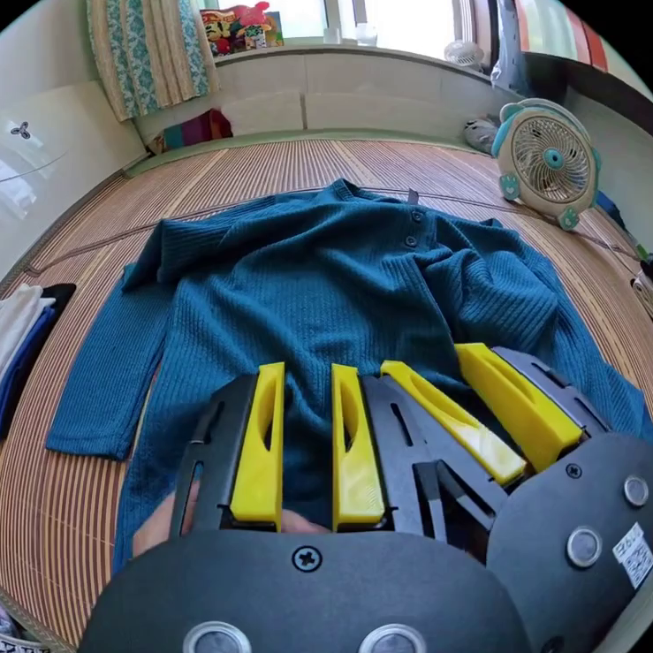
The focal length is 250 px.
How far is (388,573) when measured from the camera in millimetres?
35

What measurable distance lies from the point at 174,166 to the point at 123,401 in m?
0.966

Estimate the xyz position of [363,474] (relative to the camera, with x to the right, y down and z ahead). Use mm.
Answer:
(12, 44, 66)

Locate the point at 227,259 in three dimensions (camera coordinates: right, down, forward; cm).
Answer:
(-10.0, -7.2, 24.3)

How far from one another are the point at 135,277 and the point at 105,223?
44.7cm

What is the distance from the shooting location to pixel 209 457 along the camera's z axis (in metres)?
0.066

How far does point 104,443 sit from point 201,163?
0.900 m

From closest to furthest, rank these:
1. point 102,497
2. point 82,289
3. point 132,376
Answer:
point 102,497 → point 132,376 → point 82,289

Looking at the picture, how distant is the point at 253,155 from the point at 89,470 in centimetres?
86.9

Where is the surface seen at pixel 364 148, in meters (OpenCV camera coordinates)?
(0.131, -0.561, 0.687)

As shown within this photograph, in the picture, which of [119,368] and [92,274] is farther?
[92,274]

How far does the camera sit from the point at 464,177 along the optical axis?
0.550 meters

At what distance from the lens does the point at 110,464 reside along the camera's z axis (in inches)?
4.98

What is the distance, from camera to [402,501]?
0.189 feet

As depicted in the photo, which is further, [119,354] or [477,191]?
[477,191]

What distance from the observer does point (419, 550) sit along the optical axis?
4.0 cm

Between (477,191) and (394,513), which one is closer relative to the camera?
(394,513)

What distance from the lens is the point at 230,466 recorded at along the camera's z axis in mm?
64

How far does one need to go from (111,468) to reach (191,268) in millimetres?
204

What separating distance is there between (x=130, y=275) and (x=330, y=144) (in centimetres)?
77.4

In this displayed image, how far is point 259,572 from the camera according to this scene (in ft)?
0.112

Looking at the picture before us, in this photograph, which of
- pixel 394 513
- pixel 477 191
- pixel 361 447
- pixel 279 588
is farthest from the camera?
pixel 477 191

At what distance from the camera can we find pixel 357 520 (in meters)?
0.054
